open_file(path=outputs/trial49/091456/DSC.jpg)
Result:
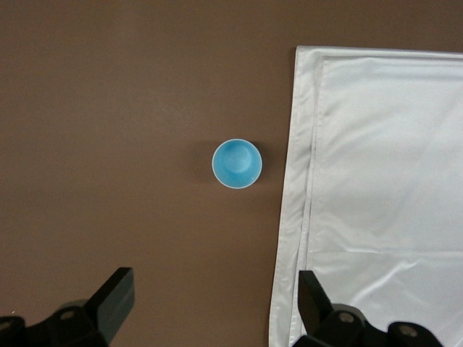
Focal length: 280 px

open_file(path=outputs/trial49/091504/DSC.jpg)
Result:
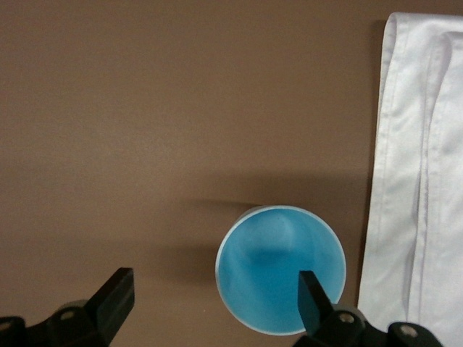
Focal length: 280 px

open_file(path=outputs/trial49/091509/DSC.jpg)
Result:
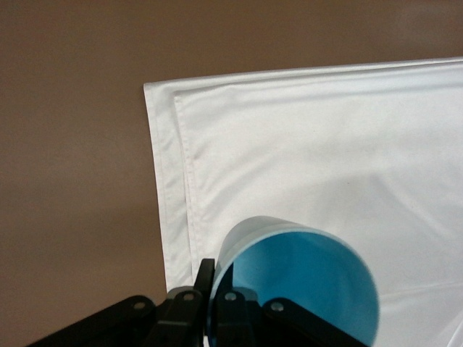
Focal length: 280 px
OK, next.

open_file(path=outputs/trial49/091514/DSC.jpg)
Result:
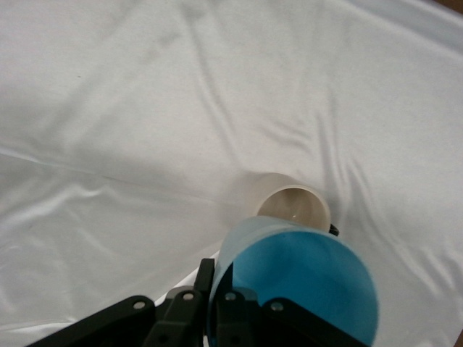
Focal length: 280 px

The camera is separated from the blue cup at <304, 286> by 7 in.
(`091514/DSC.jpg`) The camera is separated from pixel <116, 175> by 15 in.
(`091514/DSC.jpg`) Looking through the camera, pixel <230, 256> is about 6 in away.
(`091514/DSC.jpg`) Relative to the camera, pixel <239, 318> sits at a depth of 4 in.
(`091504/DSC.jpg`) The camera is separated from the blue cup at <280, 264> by 9 in.
